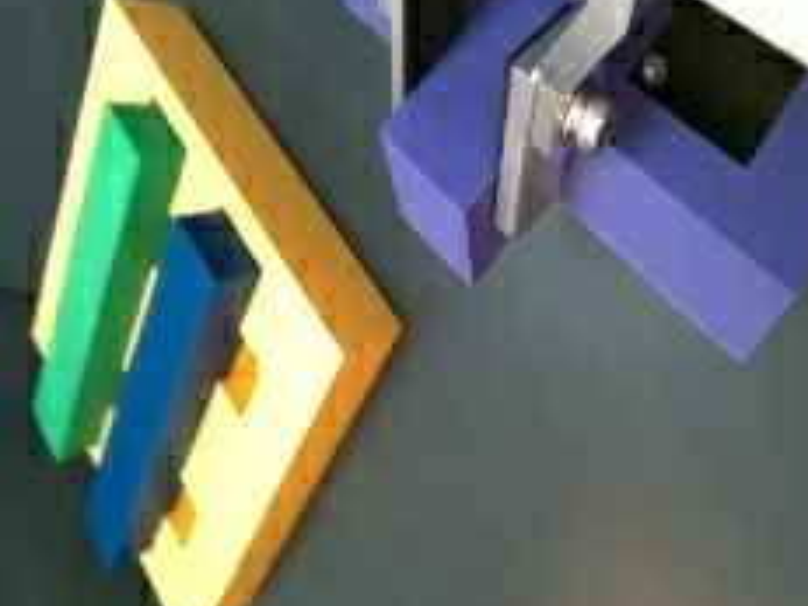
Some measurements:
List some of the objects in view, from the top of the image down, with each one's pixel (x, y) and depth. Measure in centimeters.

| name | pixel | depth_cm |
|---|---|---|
| green block | [124, 222] | 29.9 |
| blue block | [190, 341] | 27.8 |

